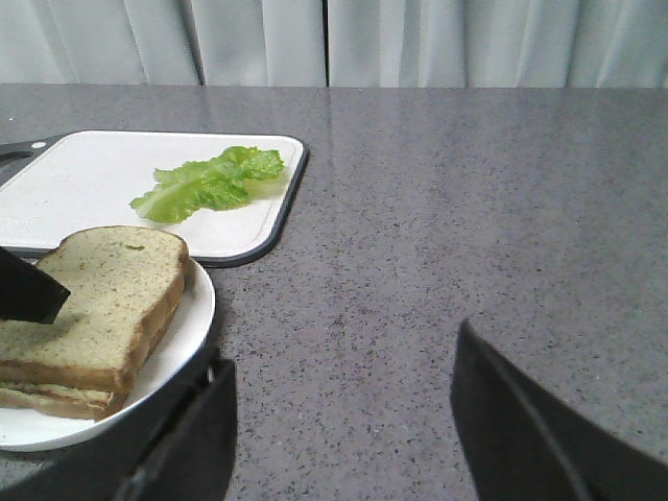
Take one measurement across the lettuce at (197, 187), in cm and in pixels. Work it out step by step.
Actual size: about 14.9 cm
Edge pixels: (132, 207), (282, 162)
Apparent size = sqrt((282 - 132)^2 + (207 - 162)^2) = 157 px
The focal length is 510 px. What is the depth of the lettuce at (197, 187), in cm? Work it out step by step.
Depth = focal length * actual size / apparent size = 510 * 14.9 / 157 = 48.4 cm
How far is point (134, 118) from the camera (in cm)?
70.5
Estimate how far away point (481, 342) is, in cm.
10.9
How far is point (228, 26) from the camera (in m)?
0.756
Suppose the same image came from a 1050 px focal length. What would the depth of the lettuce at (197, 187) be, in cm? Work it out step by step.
Depth = focal length * actual size / apparent size = 1050 * 14.9 / 157 = 99.6 cm
